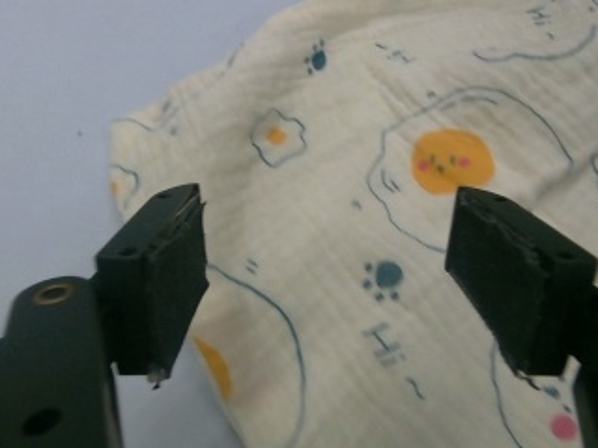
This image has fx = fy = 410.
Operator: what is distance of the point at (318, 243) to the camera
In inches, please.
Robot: 6.5
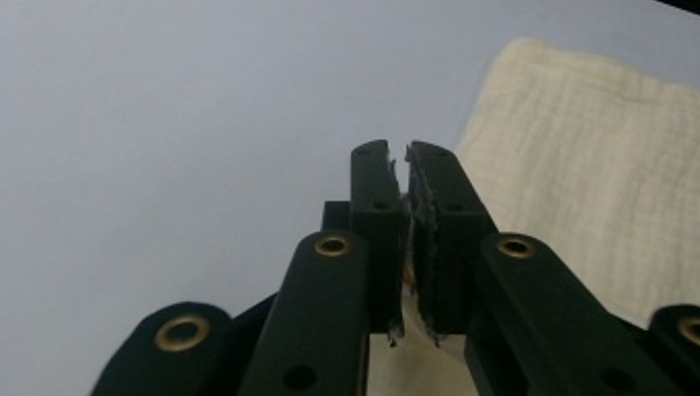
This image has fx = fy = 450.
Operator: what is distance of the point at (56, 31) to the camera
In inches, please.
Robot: 10.0
